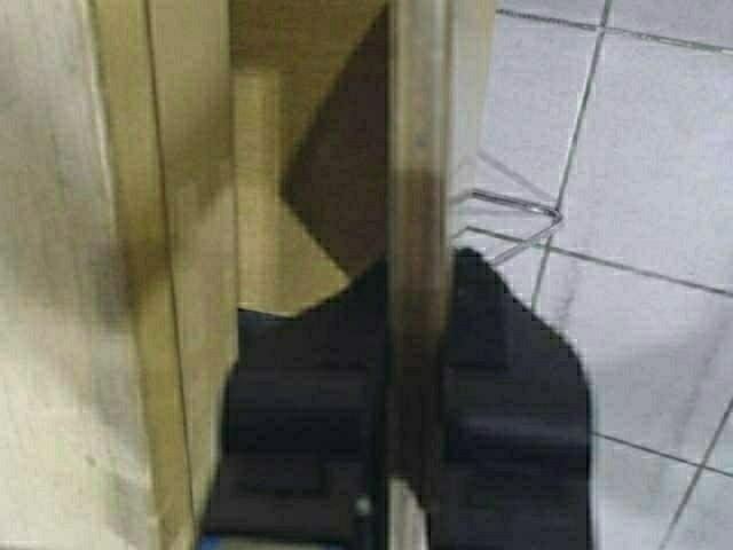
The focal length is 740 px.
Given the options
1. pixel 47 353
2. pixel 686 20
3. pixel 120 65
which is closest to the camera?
pixel 120 65

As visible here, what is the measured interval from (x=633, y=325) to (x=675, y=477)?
25.5cm

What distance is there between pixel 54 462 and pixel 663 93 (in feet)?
2.341

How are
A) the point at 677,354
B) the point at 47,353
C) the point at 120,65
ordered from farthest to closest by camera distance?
1. the point at 677,354
2. the point at 47,353
3. the point at 120,65

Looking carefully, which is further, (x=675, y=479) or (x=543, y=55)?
(x=675, y=479)

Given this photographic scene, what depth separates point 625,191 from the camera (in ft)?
2.753

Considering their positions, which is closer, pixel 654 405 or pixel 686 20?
pixel 686 20

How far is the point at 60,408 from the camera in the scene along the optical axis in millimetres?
196

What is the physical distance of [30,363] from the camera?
0.626ft

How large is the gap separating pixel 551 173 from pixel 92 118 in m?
0.755

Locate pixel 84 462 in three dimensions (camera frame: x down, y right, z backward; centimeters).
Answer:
(5.7, -8.8, -20.5)

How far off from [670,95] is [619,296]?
0.848 ft

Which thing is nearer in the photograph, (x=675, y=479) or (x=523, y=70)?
(x=523, y=70)

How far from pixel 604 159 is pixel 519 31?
0.172 metres

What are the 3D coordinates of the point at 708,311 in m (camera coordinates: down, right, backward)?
(0.063, 0.370, -0.879)

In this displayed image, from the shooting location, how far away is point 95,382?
0.184m

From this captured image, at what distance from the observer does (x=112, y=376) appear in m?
0.181

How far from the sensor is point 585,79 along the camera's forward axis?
79.1 centimetres

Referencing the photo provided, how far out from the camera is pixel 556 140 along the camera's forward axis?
2.746ft

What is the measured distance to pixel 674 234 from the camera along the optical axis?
845mm

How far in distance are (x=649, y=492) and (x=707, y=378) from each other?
0.221 metres

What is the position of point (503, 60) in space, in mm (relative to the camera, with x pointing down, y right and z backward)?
(-218, 115, -811)

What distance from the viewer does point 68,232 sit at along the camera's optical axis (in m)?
0.164
